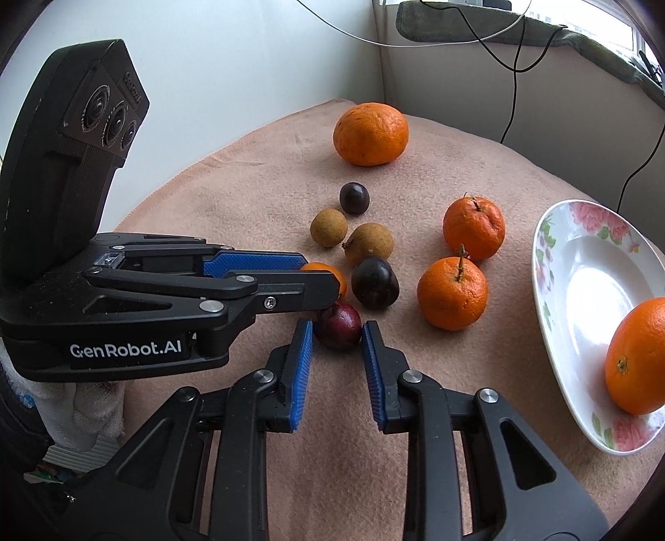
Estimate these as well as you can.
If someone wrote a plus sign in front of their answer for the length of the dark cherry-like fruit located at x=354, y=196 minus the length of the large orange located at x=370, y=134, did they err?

yes

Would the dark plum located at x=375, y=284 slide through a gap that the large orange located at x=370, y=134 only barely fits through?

yes

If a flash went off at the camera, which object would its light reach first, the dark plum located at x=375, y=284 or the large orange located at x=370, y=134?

the dark plum

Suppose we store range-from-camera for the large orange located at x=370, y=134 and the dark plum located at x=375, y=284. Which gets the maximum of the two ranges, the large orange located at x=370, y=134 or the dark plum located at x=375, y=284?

the large orange

